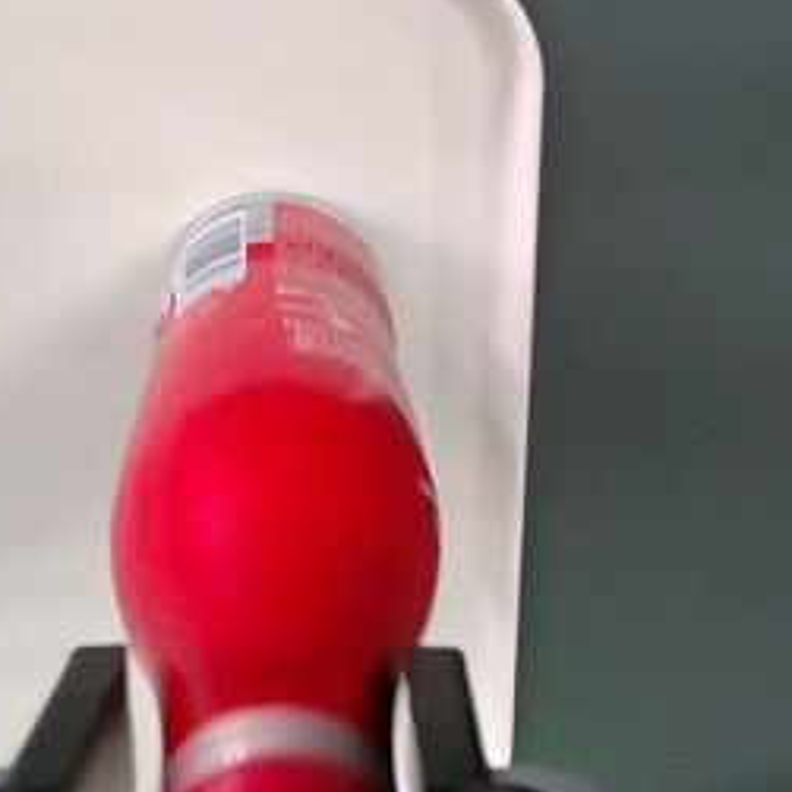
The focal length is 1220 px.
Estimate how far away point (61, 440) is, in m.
0.301
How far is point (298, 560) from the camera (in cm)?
15.9
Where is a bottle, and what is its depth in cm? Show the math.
Pixel: (272, 537)
Opposite edges: (127, 623), (421, 623)
Size in pixels = 421 - 127 = 294 px
True size ≈ 4.0 cm
Distance = focal length · true size / size in pixels = 1220 · 4.0 / 294 = 16.6 cm
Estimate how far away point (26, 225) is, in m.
0.277
